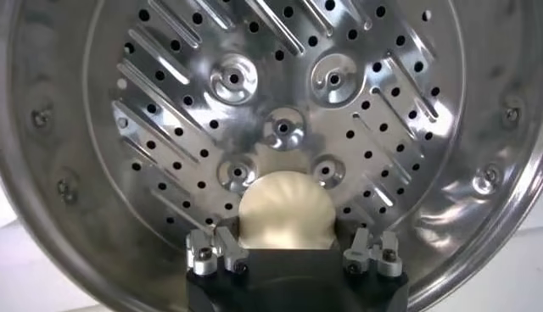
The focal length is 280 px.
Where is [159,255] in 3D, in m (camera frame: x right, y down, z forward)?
(-0.093, 0.078, 0.227)

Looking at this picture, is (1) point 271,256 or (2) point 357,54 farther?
(2) point 357,54

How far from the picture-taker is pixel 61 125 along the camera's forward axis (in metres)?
0.170

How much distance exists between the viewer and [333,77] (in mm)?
204

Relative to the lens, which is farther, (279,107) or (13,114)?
(279,107)

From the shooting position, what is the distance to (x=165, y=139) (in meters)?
0.212

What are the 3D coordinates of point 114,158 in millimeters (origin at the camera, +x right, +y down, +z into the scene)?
(-123, -1, 214)

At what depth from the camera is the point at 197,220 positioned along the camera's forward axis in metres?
0.241

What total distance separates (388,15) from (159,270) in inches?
9.79

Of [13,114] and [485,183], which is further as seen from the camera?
[485,183]

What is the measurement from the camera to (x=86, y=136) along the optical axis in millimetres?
196

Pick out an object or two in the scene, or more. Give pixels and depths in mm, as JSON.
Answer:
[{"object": "baozi", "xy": [286, 211], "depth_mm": 235}]

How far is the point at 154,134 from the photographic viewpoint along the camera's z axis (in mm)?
210

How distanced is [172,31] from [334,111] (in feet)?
0.412

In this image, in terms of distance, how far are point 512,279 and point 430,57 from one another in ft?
1.263

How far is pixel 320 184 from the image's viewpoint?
9.06 inches

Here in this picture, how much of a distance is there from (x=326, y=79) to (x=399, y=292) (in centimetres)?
14.2

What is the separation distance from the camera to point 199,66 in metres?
0.194
